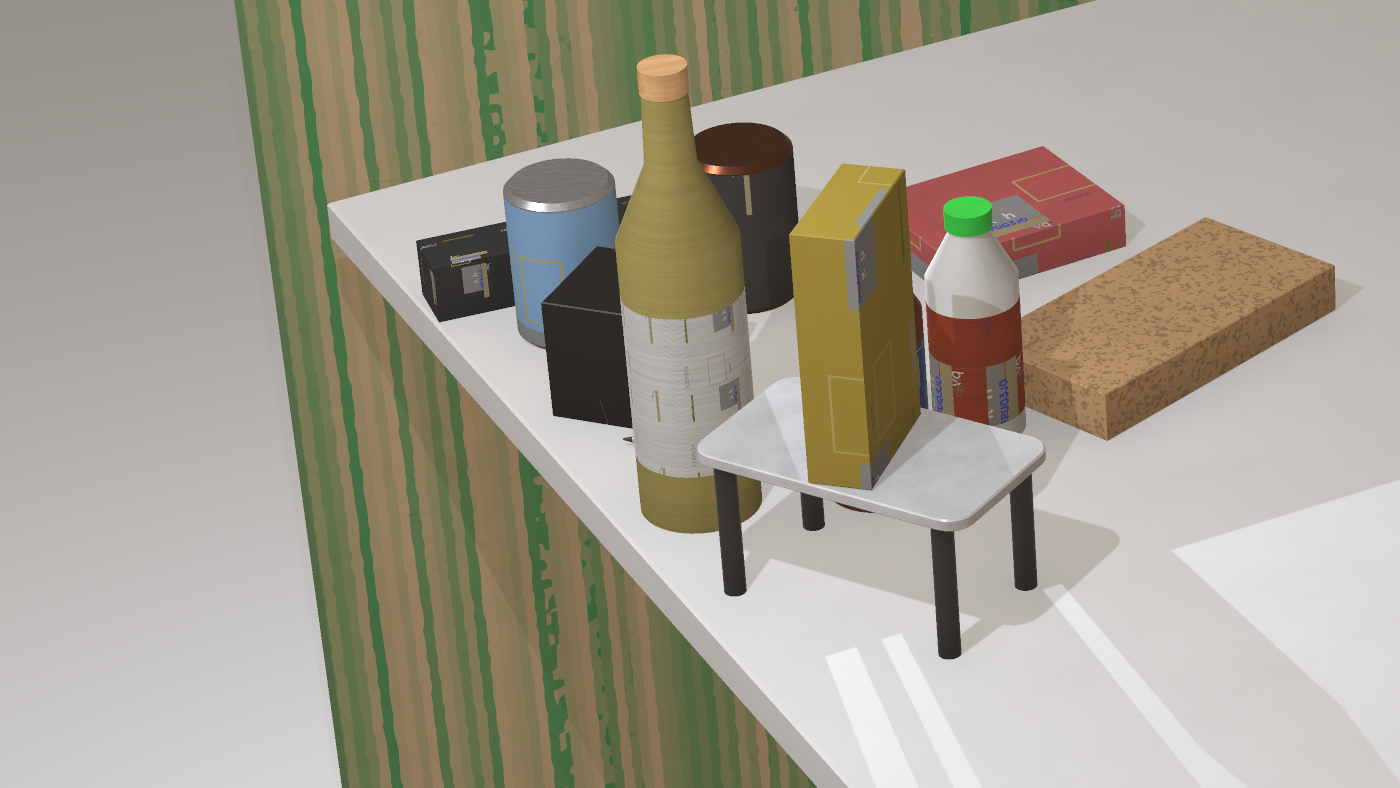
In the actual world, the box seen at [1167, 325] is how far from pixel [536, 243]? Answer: 0.41 meters
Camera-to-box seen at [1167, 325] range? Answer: 3.08 meters
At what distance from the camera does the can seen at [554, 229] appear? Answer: 3.14 meters
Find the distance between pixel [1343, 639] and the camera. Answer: 2.80 meters
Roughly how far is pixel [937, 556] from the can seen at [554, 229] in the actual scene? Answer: 0.47 meters
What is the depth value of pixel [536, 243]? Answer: 3.15 meters
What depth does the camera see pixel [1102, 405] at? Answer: 3.01 meters
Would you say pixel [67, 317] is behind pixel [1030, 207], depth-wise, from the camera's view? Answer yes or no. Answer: yes
